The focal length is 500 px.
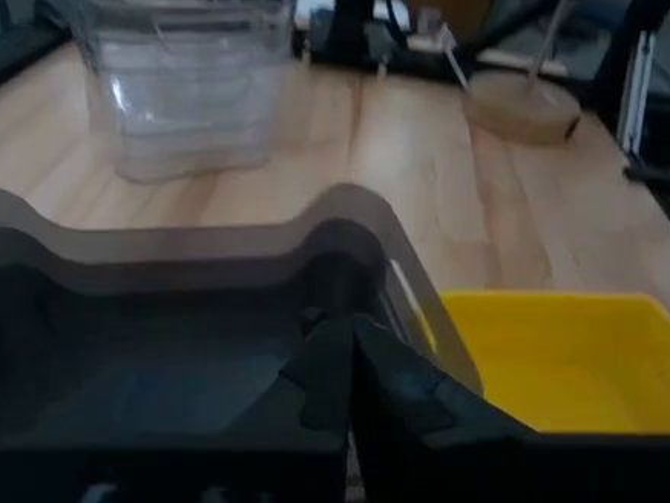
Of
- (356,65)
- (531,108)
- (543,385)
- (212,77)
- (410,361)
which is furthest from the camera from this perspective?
(356,65)

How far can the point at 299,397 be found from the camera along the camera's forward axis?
0.223 feet

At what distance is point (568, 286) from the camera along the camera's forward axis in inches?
16.40

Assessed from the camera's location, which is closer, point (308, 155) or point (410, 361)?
point (410, 361)

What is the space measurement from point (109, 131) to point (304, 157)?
18.5 centimetres

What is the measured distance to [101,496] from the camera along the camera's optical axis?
3.3cm

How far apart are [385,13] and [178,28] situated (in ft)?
1.542

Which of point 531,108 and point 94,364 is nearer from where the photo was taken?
point 94,364

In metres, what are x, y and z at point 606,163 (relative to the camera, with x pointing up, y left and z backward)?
(0.104, -0.318, -0.599)

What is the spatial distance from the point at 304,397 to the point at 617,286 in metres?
0.433

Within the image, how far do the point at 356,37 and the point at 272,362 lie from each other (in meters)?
0.535

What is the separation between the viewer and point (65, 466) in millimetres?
32

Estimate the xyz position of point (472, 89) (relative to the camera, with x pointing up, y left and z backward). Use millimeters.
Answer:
(199, -168, -620)

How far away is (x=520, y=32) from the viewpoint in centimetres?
69.1

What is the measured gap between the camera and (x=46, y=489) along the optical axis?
33 mm

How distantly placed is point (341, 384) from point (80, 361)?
0.262 m

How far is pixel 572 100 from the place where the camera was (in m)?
0.640

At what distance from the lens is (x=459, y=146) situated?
1.870ft

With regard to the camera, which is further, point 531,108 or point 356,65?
point 356,65

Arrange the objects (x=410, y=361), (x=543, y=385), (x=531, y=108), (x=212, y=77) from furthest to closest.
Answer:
(x=531, y=108)
(x=212, y=77)
(x=543, y=385)
(x=410, y=361)

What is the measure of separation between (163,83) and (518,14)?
498 millimetres

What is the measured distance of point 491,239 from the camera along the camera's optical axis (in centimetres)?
44.7

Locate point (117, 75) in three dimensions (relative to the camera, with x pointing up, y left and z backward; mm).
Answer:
(133, 165, -367)
